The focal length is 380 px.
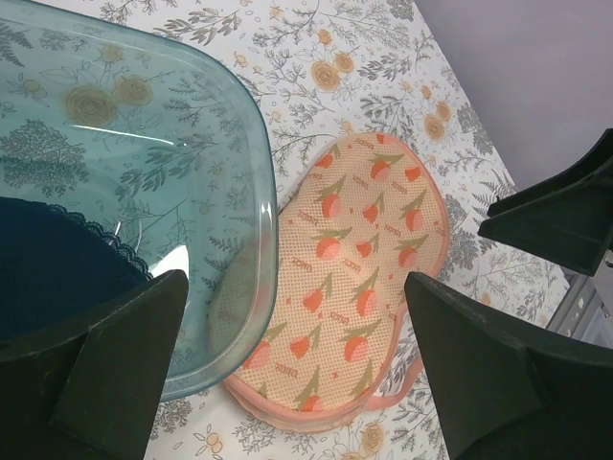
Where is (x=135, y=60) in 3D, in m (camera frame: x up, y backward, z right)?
(0.158, -0.341, -0.150)

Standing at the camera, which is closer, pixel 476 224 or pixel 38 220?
pixel 38 220

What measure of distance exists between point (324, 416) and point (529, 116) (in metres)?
0.537

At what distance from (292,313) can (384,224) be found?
14.9 cm

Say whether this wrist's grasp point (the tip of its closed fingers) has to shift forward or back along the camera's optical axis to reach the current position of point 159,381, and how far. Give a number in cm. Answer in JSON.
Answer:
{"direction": "back", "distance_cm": 2.6}

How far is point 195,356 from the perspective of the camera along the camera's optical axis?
1.029 feet

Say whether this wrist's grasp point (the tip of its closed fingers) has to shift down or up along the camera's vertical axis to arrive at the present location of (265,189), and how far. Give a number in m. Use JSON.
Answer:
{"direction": "up", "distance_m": 0.052}

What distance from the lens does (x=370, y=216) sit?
1.332ft

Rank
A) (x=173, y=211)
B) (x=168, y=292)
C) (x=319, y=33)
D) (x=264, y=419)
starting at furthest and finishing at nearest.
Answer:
(x=319, y=33)
(x=173, y=211)
(x=264, y=419)
(x=168, y=292)

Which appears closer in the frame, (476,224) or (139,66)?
(139,66)

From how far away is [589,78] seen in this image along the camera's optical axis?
501mm

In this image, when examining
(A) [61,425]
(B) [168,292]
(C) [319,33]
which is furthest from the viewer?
(C) [319,33]

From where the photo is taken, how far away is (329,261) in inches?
14.32

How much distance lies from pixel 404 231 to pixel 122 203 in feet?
0.947

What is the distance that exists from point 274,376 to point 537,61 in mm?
558

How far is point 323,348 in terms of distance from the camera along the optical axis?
0.346 metres

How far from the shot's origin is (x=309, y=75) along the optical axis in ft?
1.435

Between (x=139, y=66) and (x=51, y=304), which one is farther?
(x=139, y=66)

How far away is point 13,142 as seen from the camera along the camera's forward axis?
0.928ft

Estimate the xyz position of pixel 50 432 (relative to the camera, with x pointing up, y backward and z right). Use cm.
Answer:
(-3.7, -7.0, -4.7)

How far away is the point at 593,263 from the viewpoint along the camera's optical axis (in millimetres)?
254

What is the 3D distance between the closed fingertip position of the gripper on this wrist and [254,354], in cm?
17.9

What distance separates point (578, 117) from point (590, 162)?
0.278m

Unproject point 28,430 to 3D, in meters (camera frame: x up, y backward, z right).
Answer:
(-0.035, -0.065, -0.048)

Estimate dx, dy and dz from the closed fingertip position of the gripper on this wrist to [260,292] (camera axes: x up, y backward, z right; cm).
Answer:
(-2.4, -11.9, -2.6)

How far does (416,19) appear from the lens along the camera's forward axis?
56.3cm

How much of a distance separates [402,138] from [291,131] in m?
0.167
